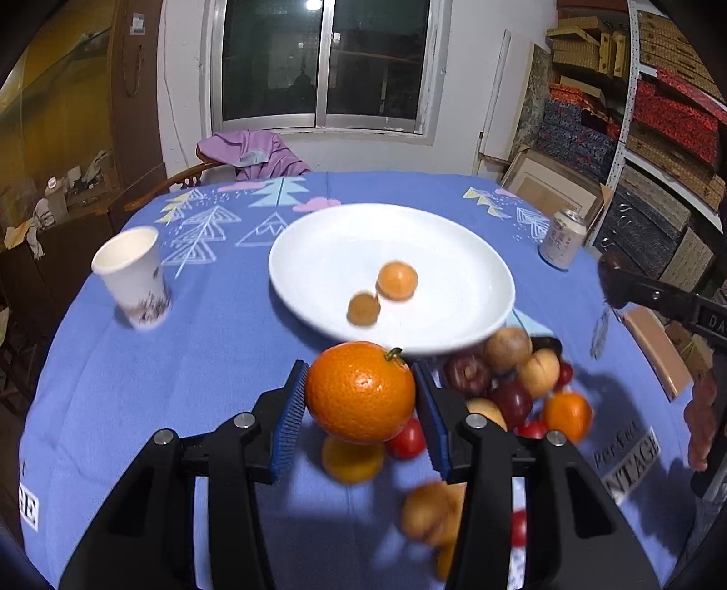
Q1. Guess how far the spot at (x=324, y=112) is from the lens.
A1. 118.0 cm

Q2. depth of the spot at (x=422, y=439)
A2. 16.0 cm

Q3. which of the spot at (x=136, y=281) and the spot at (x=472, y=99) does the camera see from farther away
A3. the spot at (x=472, y=99)

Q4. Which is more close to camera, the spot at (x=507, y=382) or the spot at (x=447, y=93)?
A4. the spot at (x=507, y=382)

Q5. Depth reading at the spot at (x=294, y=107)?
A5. 116.3 cm

